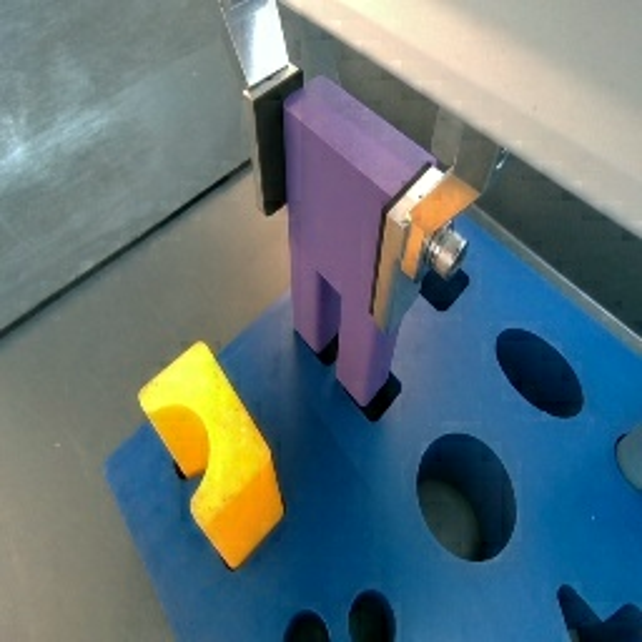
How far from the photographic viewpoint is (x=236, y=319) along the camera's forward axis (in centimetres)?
28.1

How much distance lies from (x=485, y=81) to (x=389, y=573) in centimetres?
14.2

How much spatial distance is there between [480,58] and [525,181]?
26.0 centimetres

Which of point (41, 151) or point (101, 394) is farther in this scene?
point (41, 151)

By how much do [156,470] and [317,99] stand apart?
142mm

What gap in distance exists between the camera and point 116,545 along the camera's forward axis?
0.216 meters

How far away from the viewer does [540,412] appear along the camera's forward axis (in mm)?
189

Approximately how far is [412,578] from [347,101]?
0.140 meters

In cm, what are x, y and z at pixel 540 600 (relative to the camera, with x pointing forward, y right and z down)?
(15.4, 9.0, 8.4)

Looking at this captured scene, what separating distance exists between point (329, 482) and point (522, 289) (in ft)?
0.457

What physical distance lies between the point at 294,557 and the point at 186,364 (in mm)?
76

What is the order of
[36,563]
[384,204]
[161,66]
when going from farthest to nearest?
[161,66]
[36,563]
[384,204]

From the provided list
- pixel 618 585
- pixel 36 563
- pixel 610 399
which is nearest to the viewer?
pixel 618 585

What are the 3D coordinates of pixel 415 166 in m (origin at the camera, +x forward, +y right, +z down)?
(0.115, 0.030, -0.034)

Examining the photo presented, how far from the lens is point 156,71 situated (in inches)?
12.57

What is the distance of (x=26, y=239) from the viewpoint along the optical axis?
0.924 feet

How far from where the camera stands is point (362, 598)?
0.535 ft

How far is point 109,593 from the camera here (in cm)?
20.6

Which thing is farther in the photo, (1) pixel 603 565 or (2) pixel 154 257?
(2) pixel 154 257

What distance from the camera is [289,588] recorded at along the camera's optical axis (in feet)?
0.523

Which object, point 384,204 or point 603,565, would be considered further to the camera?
point 603,565

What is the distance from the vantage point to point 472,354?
20.5 centimetres

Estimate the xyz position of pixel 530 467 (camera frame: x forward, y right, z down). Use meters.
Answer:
(0.177, 0.099, 0.050)
